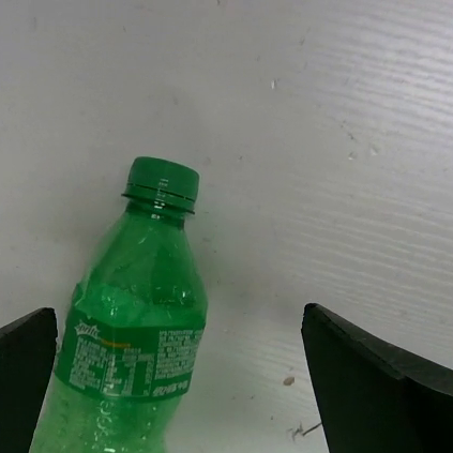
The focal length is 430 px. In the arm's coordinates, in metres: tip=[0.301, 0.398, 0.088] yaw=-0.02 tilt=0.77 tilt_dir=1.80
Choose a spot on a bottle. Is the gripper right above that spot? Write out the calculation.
Bottle: pixel (135, 321)
Where the gripper would land: (193, 301)
Gap right in the image ≈ -0.018 m
Gap up in the image ≈ -0.004 m
Image right, in the arm's axes = (cos(yaw), sin(yaw)) = (cos(-0.02), sin(-0.02)) = (1.000, -0.020)
Image up, in the arm's axes = (-sin(yaw), cos(yaw)) = (0.020, 1.000)
Move = gap right × image right + gap up × image up = -0.018 × (1.000, -0.020) + (-0.004) × (0.020, 1.000) = (-0.018, -0.004) m
Target = tip + move = (0.301, 0.398) + (-0.018, -0.004) = (0.283, 0.394) m
Distance to move = √((-0.018)² + (-0.004)²) = 0.018 m
Lined up (within 0.02 m)? 0.018 < 0.02, so yes
